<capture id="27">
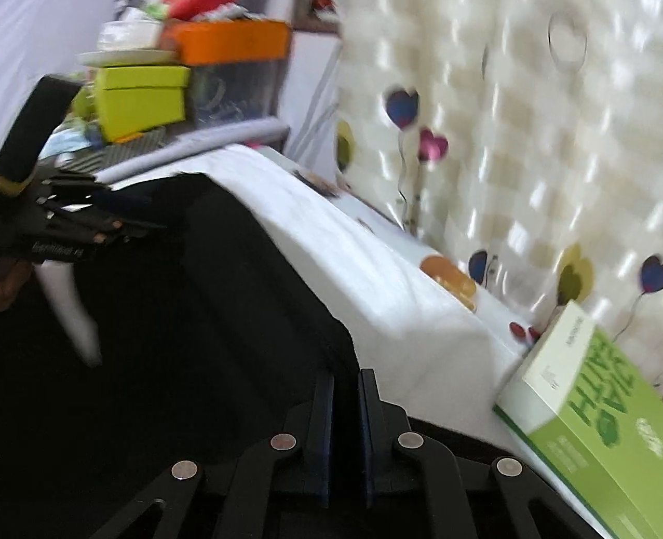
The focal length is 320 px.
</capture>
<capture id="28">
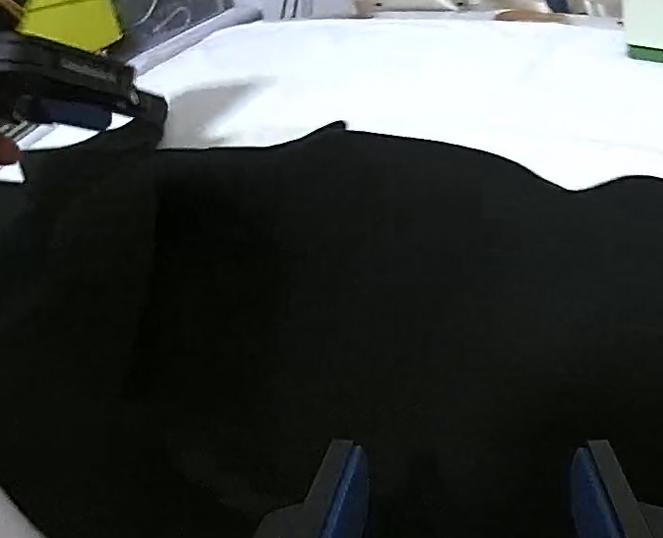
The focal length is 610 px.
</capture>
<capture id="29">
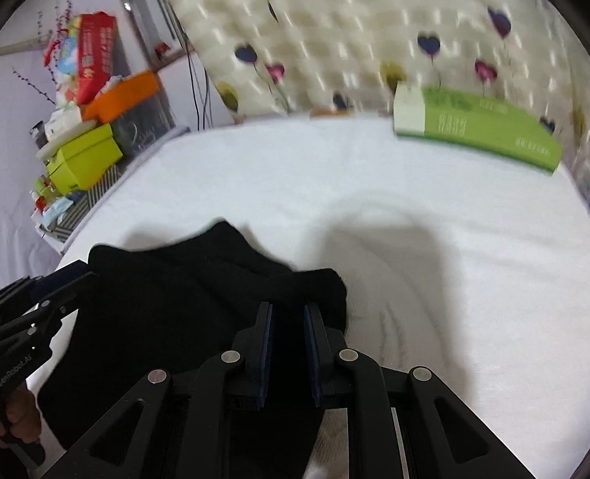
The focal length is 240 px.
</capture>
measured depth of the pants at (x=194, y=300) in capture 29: 15 cm
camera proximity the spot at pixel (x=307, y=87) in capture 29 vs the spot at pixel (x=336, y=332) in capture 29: the spot at pixel (x=336, y=332) in capture 29
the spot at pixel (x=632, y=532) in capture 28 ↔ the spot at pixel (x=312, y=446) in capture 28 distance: 10 cm
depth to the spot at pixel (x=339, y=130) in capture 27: 35 cm
